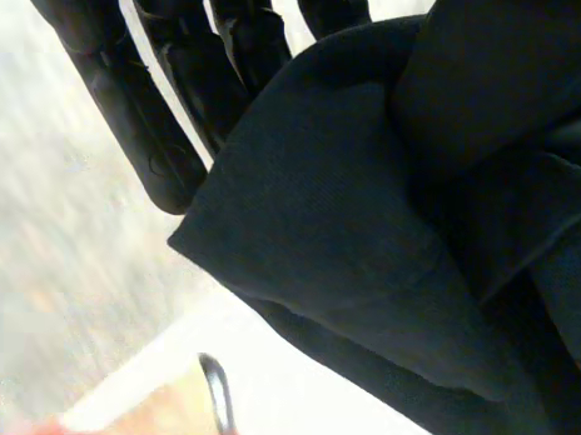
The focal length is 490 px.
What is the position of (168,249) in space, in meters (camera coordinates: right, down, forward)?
(-0.167, 0.043, 0.681)

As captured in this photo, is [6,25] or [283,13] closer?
[6,25]

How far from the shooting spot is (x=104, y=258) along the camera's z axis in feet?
2.123

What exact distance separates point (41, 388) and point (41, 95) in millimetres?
367

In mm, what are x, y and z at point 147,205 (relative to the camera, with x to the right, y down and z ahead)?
(-190, -16, 660)

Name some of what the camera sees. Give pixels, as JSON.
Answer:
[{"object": "garment", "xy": [405, 243]}]

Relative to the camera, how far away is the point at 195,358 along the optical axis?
502 mm

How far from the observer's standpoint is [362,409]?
15.30 inches

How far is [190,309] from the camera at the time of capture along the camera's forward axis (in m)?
0.706

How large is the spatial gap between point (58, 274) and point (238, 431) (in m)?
0.328

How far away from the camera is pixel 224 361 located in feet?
1.825

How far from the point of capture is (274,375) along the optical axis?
484 millimetres

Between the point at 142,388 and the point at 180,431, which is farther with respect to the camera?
the point at 142,388

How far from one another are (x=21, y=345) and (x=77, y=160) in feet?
0.786

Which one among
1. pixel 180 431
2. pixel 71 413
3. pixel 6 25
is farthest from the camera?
pixel 71 413

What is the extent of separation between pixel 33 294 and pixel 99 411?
169 mm

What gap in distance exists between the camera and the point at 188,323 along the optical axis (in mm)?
699

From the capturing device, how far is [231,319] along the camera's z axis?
0.633 meters
